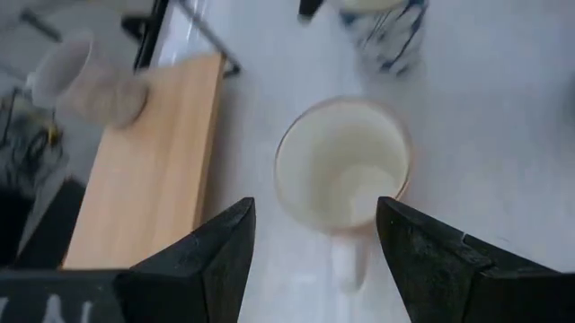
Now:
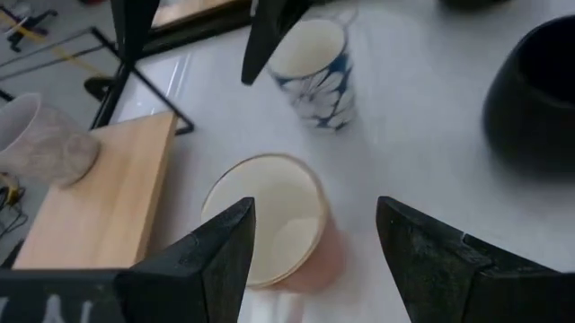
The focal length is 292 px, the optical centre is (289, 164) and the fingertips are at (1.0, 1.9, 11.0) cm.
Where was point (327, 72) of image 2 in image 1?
[404, 8]
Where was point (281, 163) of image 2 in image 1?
[361, 110]
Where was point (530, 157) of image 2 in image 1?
out of view
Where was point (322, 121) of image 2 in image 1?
[386, 64]
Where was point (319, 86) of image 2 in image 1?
[392, 24]
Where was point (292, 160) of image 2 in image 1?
[374, 106]
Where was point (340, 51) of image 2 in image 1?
out of view
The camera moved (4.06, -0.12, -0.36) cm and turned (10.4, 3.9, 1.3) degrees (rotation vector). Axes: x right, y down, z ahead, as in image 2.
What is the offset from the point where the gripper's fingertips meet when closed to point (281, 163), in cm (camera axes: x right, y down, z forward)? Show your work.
In image 1: (361, 110)
Lens distortion: small
With the camera's turn undone = (361, 110) rotated by (-10.4, -3.9, -1.3) degrees = (339, 163)
Parallax in x = 339 - 281 = 58 px
Pixels from centre = 339 - 289 = 50 px
Depth = (focal length * move right - pixels from centre * move ahead) / parallax = (292 * 4.06 - 50 * (-0.36)) / 58 = (1185.52 - (-18)) / 58 = 1203.52 / 58 = 20.8 cm
Right of the camera = (x - centre x) * depth / focal length = (281 - 289) * 20.8 / 292 = -0.6 cm
Down from the camera = (y - centre y) * depth / focal length = (163 - 164) * 20.8 / 292 = -0.1 cm
From the fingertips = (right, down, depth) - fingertips = (-0.6, -0.1, 20.8) - (1.0, 1.9, 11.0) = (-1.6, -2.0, 9.8) cm
Would the fingertips close on that exact spot? no
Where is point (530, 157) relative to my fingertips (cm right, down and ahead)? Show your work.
In image 1: out of view, so can't triangulate
Estimated depth: about 21.2 cm
Right of the camera: about 17.7 cm
Down from the camera: about -0.5 cm
From the fingertips = (right, down, depth) - fingertips = (17.7, -0.5, 21.2) - (1.0, 1.9, 11.0) = (16.7, -2.4, 10.2) cm
Would the fingertips close on that exact spot? no
